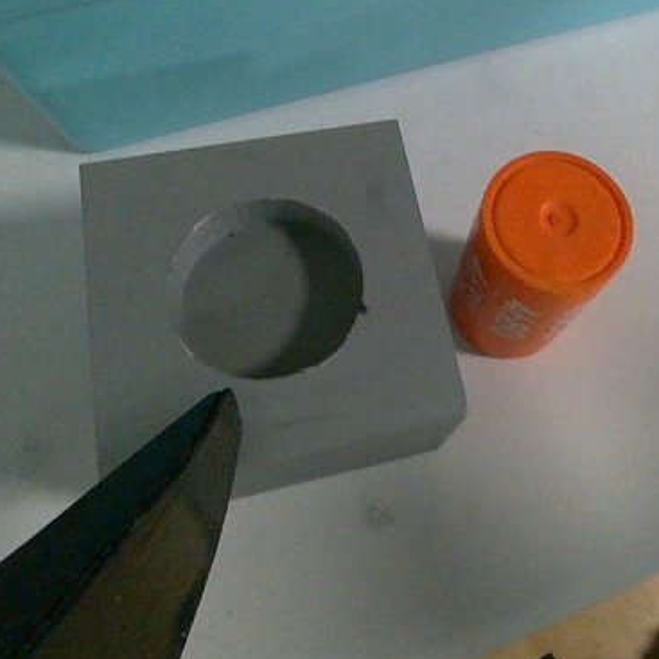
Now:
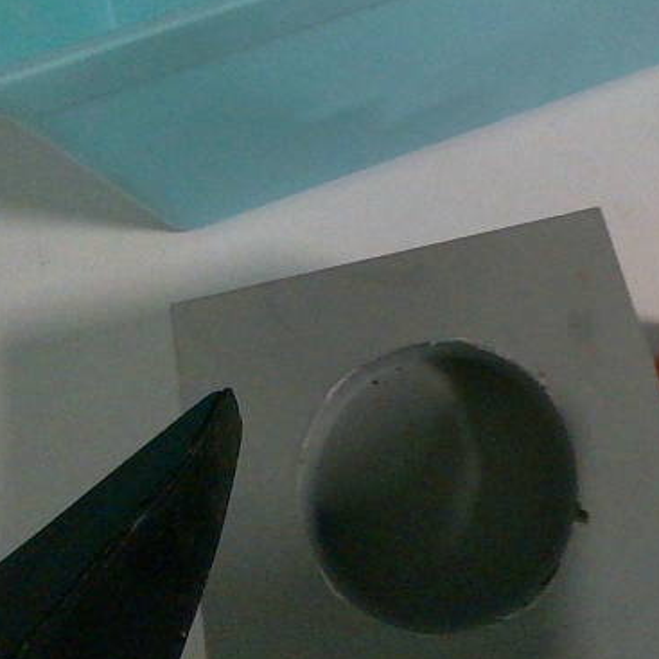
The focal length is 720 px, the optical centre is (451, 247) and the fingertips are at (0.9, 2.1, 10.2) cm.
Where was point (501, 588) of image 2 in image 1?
[306, 356]
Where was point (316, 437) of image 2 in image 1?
[184, 257]
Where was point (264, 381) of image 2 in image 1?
[146, 218]
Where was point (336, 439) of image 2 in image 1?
[201, 269]
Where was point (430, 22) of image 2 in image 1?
out of view
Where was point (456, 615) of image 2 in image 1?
[274, 370]
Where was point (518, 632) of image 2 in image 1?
[314, 379]
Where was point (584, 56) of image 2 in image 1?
[420, 35]
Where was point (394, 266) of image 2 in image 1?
[249, 148]
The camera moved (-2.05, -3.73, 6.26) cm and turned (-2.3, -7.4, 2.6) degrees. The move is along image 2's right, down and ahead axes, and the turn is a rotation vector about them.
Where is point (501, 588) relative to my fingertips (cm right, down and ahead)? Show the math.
In image 1: (306, 356)
Lens distortion: small
With the camera's turn undone = (306, 356) rotated by (2.3, 7.4, -2.6) degrees = (406, 329)
Shift in y = 329 - 588 = -259 px
Pixels from centre = 329 - 247 = 82 px
Depth = (focal length * move down - pixels from centre * move ahead) / shift = (720 * (-3.73) - 82 * 6.26) / (-259) = (-2685.6 - 513.32) / (-259) = -3198.92 / (-259) = 12.4 cm
Right of the camera = (x - centre x) * depth / focal length = (501 - 451) * 12.4 / 720 = 0.9 cm
Down from the camera = (y - centre y) * depth / focal length = (588 - 247) * 12.4 / 720 = 5.9 cm
Offset = (right, down, depth) - fingertips = (0.9, 5.9, 12.4) - (0.9, 2.1, 10.2) = (0.0, 3.8, 2.2) cm
Between the fingers? no
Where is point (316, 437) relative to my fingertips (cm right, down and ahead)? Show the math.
In image 1: (184, 257)
Lens distortion: small
With the camera's turn undone = (184, 257) rotated by (2.3, 7.4, -2.6) degrees = (286, 238)
Shift in y = 238 - 437 = -199 px
Pixels from centre = 238 - 247 = -9 px
Depth = (focal length * move down - pixels from centre * move ahead) / shift = (720 * (-3.73) - (-9) * 6.26) / (-199) = (-2685.6 - (-56.34)) / (-199) = -2629.26 / (-199) = 13.2 cm
Right of the camera = (x - centre x) * depth / focal length = (316 - 451) * 13.2 / 720 = -2.5 cm
Down from the camera = (y - centre y) * depth / focal length = (437 - 247) * 13.2 / 720 = 3.5 cm
Offset = (right, down, depth) - fingertips = (-2.5, 3.5, 13.2) - (0.9, 2.1, 10.2) = (-3.4, 1.4, 3.0) cm
Between the fingers? no
